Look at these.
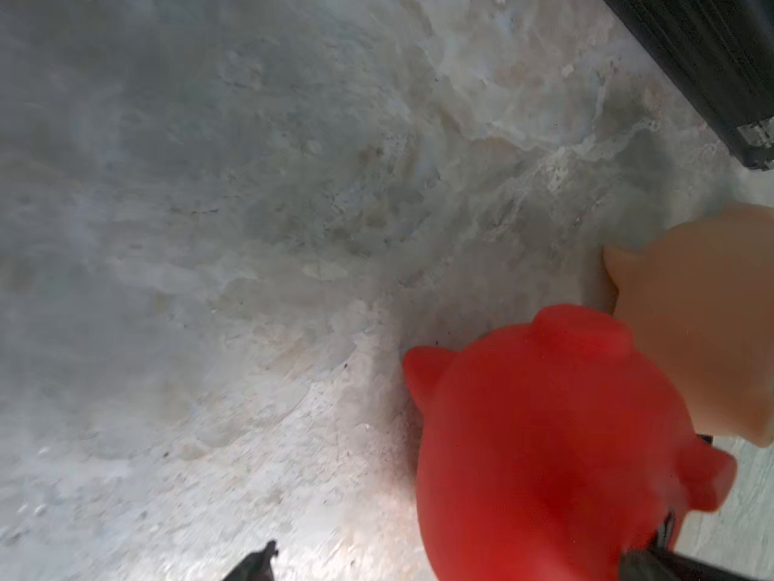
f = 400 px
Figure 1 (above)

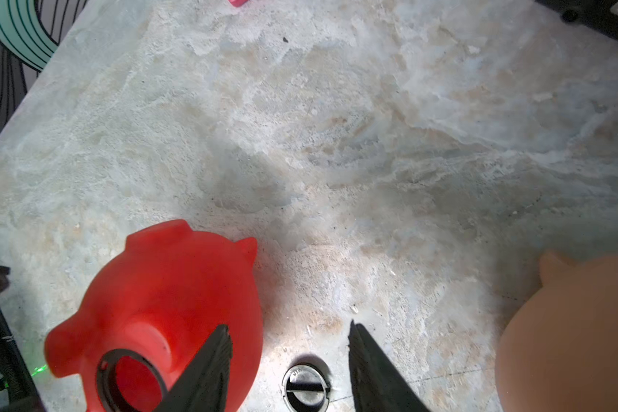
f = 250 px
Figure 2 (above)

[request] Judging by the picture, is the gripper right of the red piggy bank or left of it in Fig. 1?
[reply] left
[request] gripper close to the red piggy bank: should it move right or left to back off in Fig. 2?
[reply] right
